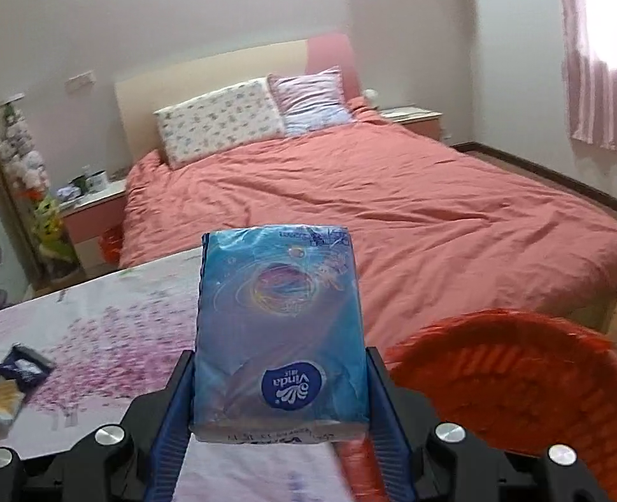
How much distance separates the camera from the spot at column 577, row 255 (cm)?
Approximately 81.7 cm.
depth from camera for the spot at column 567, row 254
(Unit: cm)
Approximately 82.5 cm.
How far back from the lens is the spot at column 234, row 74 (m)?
Approximately 2.103 m.
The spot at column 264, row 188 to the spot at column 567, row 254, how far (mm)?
Approximately 1092 mm.
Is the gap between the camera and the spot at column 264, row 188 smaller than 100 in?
Yes.
